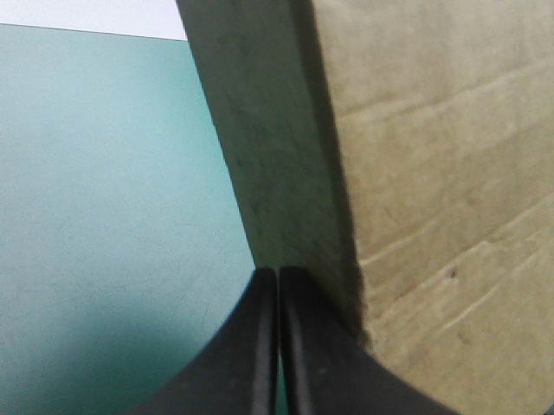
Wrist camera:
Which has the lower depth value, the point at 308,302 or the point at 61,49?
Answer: point at 308,302
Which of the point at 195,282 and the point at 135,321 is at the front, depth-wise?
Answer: point at 135,321
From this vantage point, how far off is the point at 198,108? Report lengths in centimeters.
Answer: 69.9
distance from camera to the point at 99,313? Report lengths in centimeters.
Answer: 38.7
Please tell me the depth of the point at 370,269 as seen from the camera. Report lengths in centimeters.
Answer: 9.1
